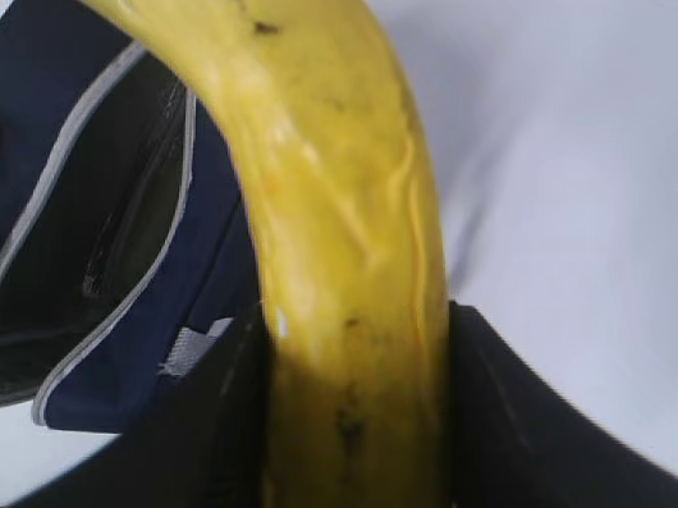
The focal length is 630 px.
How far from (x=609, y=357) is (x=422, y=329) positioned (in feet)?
0.969

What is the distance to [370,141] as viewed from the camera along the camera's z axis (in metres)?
0.094

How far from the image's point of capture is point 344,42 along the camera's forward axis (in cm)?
9.4

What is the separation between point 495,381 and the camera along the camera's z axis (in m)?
0.089

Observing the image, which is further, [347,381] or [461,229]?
[461,229]

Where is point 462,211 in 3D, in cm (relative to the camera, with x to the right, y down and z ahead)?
(8.2, -2.8, 41.2)

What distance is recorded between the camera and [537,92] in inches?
16.07

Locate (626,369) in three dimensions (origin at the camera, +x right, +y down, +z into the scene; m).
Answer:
(0.159, 0.064, 0.349)

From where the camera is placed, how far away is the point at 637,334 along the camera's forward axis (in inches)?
13.77

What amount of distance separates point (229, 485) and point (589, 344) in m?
0.317

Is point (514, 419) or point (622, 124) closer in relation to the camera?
point (514, 419)

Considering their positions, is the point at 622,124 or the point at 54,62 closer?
the point at 54,62

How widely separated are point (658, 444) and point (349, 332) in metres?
0.305

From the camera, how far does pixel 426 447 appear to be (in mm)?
100

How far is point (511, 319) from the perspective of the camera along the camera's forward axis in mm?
382

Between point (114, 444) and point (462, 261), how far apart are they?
0.343m

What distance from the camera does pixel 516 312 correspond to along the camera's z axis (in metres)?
0.382
